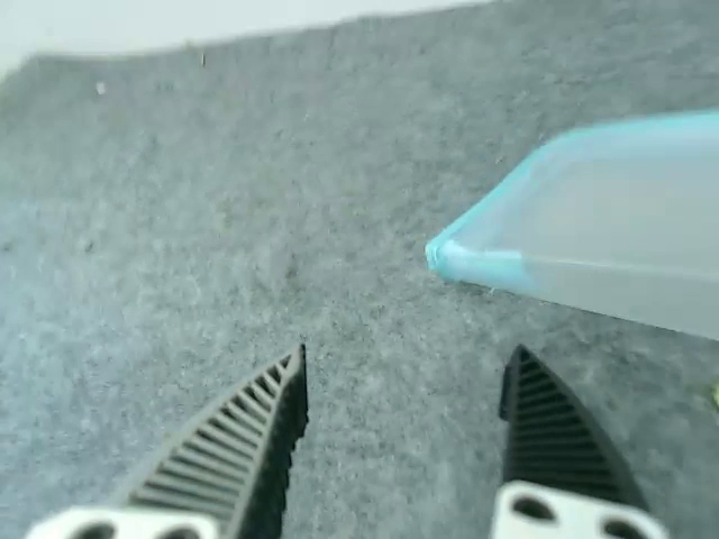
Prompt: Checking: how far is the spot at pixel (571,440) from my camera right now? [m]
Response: 0.091

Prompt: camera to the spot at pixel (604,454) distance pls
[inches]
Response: 3.4

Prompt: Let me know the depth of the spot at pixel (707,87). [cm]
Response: 31.9

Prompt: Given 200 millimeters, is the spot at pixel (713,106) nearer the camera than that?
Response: No.

